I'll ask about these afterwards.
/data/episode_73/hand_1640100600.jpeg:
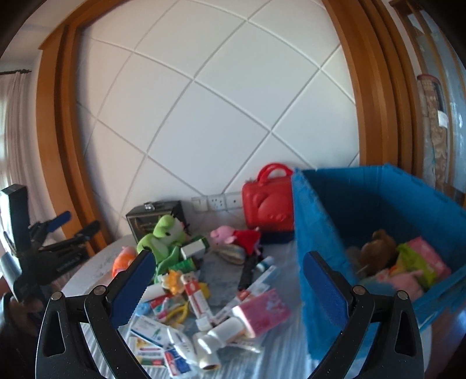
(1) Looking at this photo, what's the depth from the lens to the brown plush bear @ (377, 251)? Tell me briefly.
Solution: 35.3 cm from the camera.
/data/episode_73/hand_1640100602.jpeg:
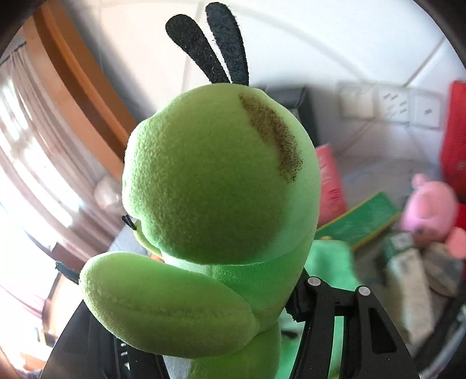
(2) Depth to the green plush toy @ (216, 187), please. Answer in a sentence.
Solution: I'd say 5.5 cm.
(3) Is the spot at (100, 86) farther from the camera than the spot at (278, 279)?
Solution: yes
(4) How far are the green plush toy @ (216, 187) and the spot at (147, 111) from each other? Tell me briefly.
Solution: Best guess: 65.1 cm.
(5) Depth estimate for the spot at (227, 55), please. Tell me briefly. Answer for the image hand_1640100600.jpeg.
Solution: Maybe 61.4 cm.
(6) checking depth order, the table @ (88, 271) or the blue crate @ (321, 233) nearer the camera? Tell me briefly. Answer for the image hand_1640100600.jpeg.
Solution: Should be the blue crate.
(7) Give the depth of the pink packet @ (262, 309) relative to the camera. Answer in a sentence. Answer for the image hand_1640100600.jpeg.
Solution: It's 35.3 cm away.
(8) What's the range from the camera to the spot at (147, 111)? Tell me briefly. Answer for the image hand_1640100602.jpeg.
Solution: Around 54.7 cm.
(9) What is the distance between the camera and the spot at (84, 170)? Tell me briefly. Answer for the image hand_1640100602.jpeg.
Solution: Looks like 103.7 cm.
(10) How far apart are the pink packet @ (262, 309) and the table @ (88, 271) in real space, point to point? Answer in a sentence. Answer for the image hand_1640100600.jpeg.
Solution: I get 85.0 cm.
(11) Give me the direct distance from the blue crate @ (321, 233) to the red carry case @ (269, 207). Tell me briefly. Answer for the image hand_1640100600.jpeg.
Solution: About 44.3 cm.
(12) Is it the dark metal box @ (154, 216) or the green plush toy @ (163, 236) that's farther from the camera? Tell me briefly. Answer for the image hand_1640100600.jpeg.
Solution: the dark metal box
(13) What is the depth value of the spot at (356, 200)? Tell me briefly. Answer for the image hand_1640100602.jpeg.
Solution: Close to 27.0 cm.
